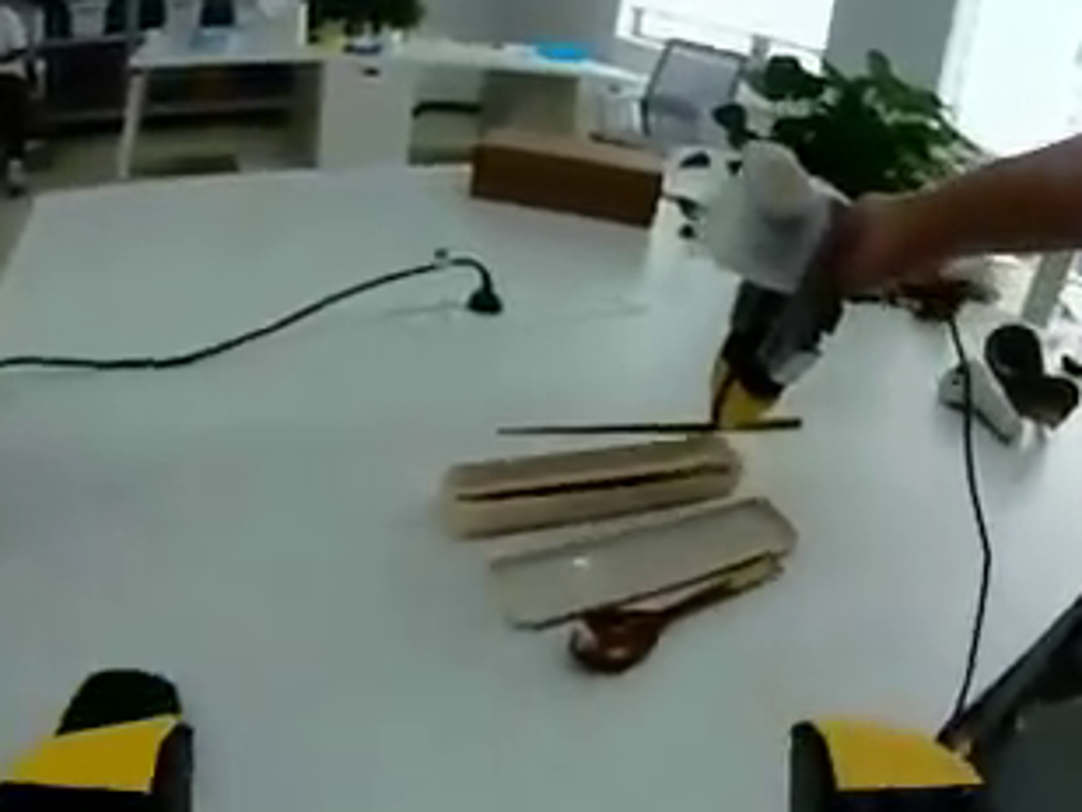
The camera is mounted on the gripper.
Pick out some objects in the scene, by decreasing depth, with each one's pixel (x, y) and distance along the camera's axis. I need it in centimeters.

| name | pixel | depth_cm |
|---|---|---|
| gray office chair | [688, 82] | 309.7 |
| brown cardboard box | [509, 166] | 115.5 |
| green potted plant | [866, 131] | 104.5 |

